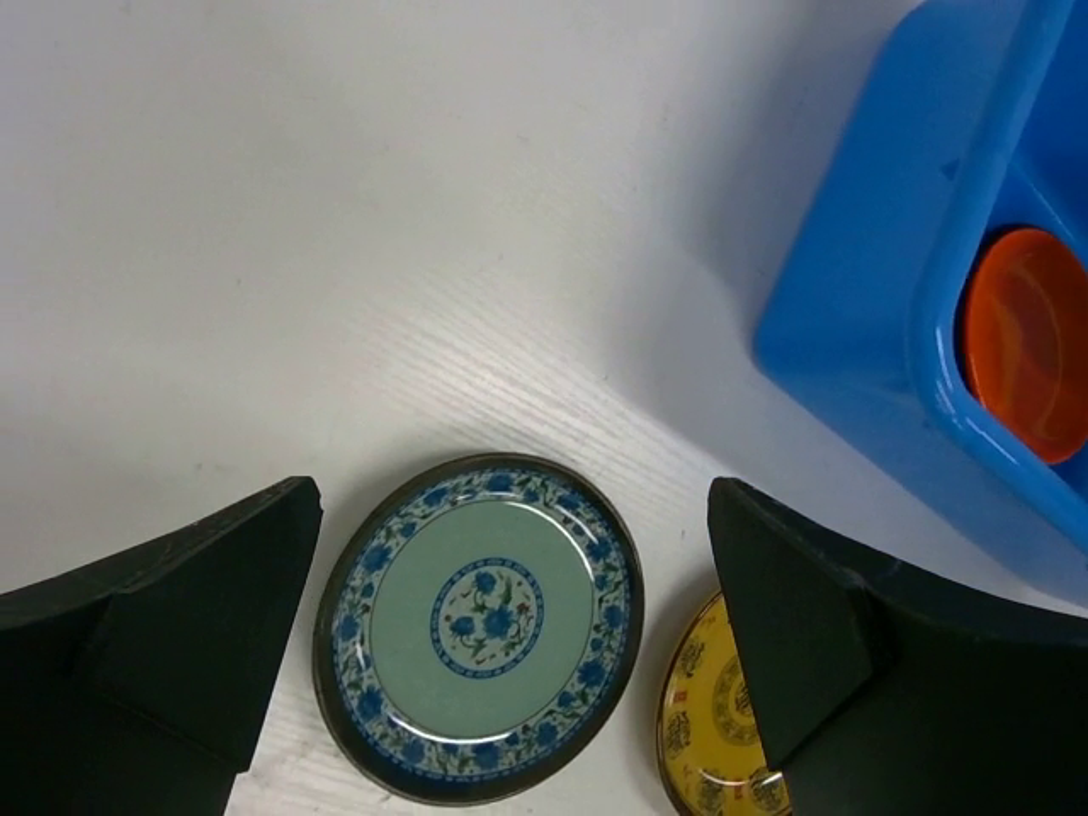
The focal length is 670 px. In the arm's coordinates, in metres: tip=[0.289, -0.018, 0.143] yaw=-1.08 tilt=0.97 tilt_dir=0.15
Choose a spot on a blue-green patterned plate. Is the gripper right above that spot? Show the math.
Blue-green patterned plate: at (478, 636)
Where the gripper would land: (388, 458)
Gap right in the image ≈ 0.039 m
Gap up in the image ≈ -0.080 m
Image right, in the arm's axes = (cos(yaw), sin(yaw)) = (cos(-1.08), sin(-1.08)) = (0.471, -0.882)
Image up, in the arm's axes = (-sin(yaw), cos(yaw)) = (0.882, 0.471)
Move = gap right × image right + gap up × image up = 0.039 × (0.471, -0.882) + (-0.080) × (0.882, 0.471) = (-0.052, -0.072) m
New position = tip + move = (0.289, -0.018) + (-0.052, -0.072) = (0.237, -0.090) m
Distance to move = √((-0.052)² + (-0.072)²) = 0.089 m
Lined up (within 0.02 m)? 0.089 ≥ 0.02, so no
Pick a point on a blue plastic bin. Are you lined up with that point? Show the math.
Blue plastic bin: at (964, 140)
Where the gripper would land: (388, 458)
Gap right in the image ≈ 0.200 m
Gap up in the image ≈ 0.123 m
Image right, in the arm's axes = (cos(yaw), sin(yaw)) = (cos(-1.08), sin(-1.08)) = (0.471, -0.882)
Image up, in the arm's axes = (-sin(yaw), cos(yaw)) = (0.882, 0.471)
Move = gap right × image right + gap up × image up = 0.200 × (0.471, -0.882) + 0.123 × (0.882, 0.471) = (0.203, -0.118) m
New position = tip + move = (0.289, -0.018) + (0.203, -0.118) = (0.492, -0.136) m
Distance to move = √(0.203² + (-0.118)²) = 0.235 m
Lined up (within 0.02 m)? 0.235 ≥ 0.02, so no
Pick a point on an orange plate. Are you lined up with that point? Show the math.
Orange plate: at (1025, 310)
Where the gripper would land: (388, 458)
Gap right in the image ≈ 0.414 m
Gap up in the image ≈ 0.085 m
Image right, in the arm's axes = (cos(yaw), sin(yaw)) = (cos(-1.08), sin(-1.08)) = (0.471, -0.882)
Image up, in the arm's axes = (-sin(yaw), cos(yaw)) = (0.882, 0.471)
Move = gap right × image right + gap up × image up = 0.414 × (0.471, -0.882) + 0.085 × (0.882, 0.471) = (0.270, -0.325) m
New position = tip + move = (0.289, -0.018) + (0.270, -0.325) = (0.559, -0.343) m
Distance to move = √(0.270² + (-0.325)²) = 0.423 m
Lined up (within 0.02 m)? 0.423 ≥ 0.02, so no
